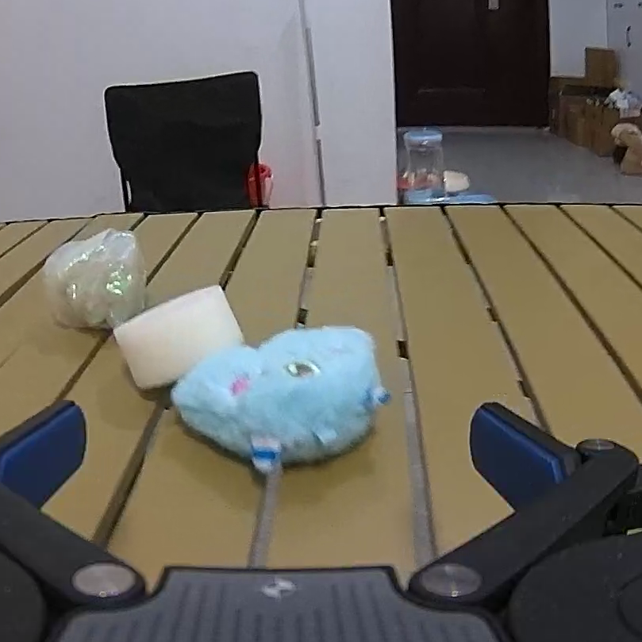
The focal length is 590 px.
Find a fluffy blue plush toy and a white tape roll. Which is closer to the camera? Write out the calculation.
Fluffy blue plush toy: pixel (302, 395), depth ≈ 22.1 cm
White tape roll: pixel (170, 338), depth ≈ 27.2 cm
Comparison: 22.1 < 27.2
Closer to the camera: fluffy blue plush toy
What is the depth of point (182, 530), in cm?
20.1
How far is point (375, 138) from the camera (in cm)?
167.9
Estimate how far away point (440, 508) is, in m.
0.202
